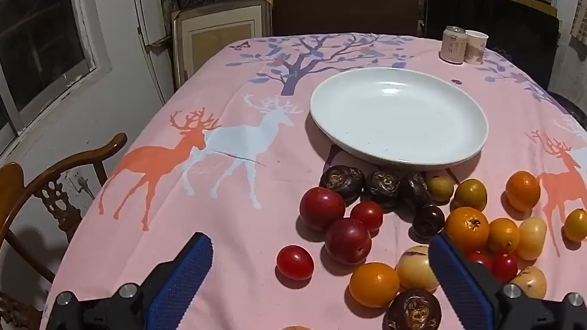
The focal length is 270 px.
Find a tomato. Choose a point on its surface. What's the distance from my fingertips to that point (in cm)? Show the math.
Where the fingertips would meet: at (319, 231), depth ≈ 13.1 cm
Tomato: at (322, 205), depth ≈ 22.7 cm
Forward = object depth - fingertip depth = 22.7 - 13.1 = 9.6 cm
Right of the fingertips ≈ 0.3 cm
Down from the fingertips ≈ 0.3 cm
Total distance = √(forward² + right² + down²) = √(9.6² + 0.3² + 0.3²) = 9.6 cm
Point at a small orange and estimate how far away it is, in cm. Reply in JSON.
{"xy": [522, 190], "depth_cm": 22.8}
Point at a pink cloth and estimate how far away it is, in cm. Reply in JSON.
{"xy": [267, 153], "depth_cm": 33.4}
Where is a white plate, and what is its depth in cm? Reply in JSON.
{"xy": [386, 116], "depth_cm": 38.4}
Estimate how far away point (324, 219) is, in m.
0.23
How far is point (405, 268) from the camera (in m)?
0.19
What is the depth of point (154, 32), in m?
1.25
